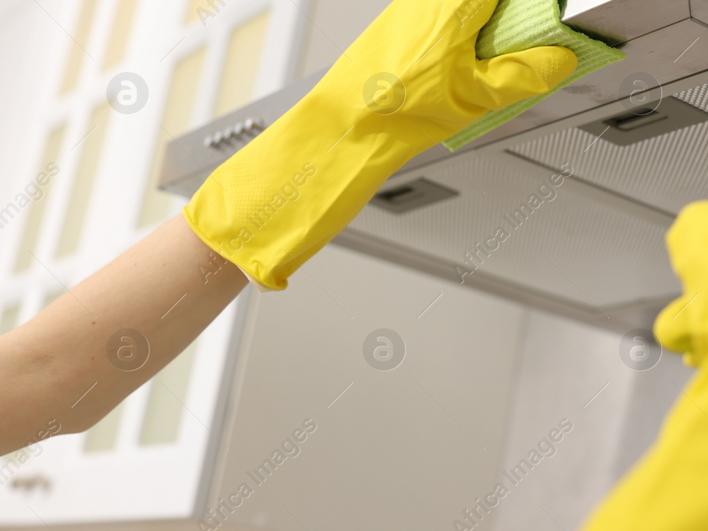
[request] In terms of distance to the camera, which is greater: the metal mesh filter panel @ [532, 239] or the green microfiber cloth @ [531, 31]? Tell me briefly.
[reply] The metal mesh filter panel sits farther back.
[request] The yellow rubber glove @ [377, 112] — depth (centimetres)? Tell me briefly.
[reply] Estimated at 76.9 centimeters.
